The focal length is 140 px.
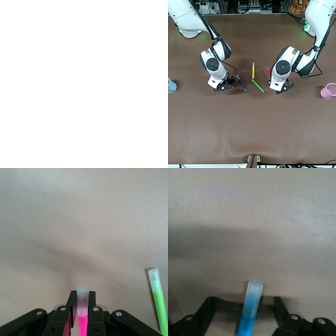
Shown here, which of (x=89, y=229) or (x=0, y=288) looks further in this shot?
(x=0, y=288)

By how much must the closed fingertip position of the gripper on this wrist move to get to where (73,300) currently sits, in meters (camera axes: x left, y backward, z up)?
(0.009, 0.023, 0.014)

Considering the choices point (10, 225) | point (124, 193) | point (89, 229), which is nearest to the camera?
point (124, 193)

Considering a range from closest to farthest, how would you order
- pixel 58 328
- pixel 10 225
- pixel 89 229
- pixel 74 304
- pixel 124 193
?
pixel 58 328
pixel 74 304
pixel 124 193
pixel 89 229
pixel 10 225

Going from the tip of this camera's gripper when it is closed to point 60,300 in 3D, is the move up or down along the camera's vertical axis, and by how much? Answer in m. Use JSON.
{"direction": "down", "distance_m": 0.027}

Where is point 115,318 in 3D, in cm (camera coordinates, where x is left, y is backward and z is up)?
(-2.5, -10.4, -5.2)

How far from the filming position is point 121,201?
0.189 metres

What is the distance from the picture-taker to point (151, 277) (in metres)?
0.204

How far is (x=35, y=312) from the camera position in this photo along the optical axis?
0.112 meters

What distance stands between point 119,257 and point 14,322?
6.31 inches

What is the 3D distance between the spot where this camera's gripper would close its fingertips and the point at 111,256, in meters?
0.088

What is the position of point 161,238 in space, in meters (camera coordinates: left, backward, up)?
(-0.114, -0.192, 0.020)

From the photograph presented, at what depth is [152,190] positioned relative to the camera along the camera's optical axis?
0.178m

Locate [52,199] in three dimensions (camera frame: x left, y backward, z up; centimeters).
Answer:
(4.8, -20.7, 7.8)

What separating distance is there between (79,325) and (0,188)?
0.773 ft

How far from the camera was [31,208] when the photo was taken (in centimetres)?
21.6

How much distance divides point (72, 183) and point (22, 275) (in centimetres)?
18.1

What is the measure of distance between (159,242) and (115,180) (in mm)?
108

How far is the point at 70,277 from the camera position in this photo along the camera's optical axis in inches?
9.35

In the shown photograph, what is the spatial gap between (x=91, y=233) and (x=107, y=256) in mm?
43

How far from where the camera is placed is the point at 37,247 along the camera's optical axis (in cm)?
23.3

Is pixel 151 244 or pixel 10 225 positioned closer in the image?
pixel 151 244

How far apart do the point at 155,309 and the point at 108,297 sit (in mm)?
83

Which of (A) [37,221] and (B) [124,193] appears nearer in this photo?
(B) [124,193]

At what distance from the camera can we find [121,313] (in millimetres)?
107

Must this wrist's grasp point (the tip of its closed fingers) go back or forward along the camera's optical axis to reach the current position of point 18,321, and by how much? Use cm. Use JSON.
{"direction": "back", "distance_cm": 6.2}

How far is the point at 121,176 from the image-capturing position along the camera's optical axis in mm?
180
